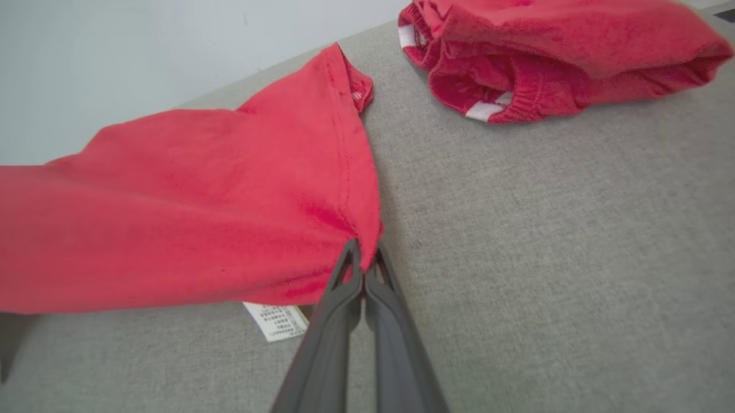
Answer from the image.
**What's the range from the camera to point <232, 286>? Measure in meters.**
0.141

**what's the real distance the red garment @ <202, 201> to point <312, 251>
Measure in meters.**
0.085

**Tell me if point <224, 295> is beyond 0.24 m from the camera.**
nope

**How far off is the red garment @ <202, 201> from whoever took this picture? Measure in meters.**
0.175

